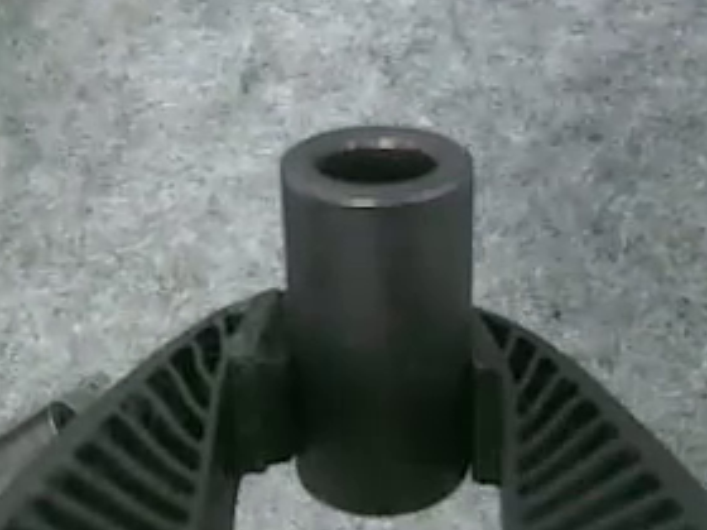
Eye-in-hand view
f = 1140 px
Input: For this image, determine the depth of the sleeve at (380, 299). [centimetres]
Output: 11.2 cm from the camera.
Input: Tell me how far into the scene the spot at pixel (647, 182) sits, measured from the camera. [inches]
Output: That's 8.9 in.
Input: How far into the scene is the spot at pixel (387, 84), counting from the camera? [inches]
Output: Looks like 9.5 in.
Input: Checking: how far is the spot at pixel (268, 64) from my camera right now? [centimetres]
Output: It's 24.8 cm away.
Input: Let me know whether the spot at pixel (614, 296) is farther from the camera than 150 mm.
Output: Yes.
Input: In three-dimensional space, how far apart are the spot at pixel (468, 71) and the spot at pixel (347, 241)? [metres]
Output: Estimated: 0.137 m.
